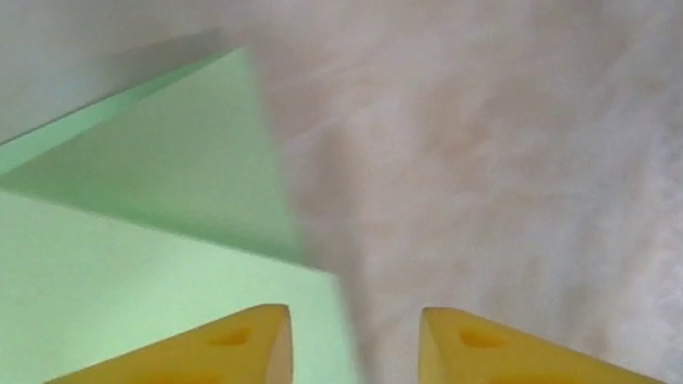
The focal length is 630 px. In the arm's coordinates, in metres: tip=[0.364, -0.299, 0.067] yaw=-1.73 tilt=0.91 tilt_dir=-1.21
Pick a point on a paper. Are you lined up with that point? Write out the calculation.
Paper: at (7, 290)
Where the gripper would land if lowered vertically: (169, 267)
Gap right in the image ≈ -0.031 m
Gap up in the image ≈ 0.002 m
Image right, in the arm's axes = (cos(yaw), sin(yaw)) = (cos(-1.73), sin(-1.73)) = (-0.159, -0.987)
Image up, in the arm's axes = (-sin(yaw), cos(yaw)) = (0.987, -0.159)
Move = gap right × image right + gap up × image up = -0.031 × (-0.159, -0.987) + 0.002 × (0.987, -0.159) = (0.007, 0.030) m
Goal = tip + move = (0.364, -0.299) + (0.007, 0.030) = (0.371, -0.269) m
Length of the move = √(0.007² + 0.030²) = 0.031 m
Lined up (within 0.02 m)? 0.031 ≥ 0.02, so no
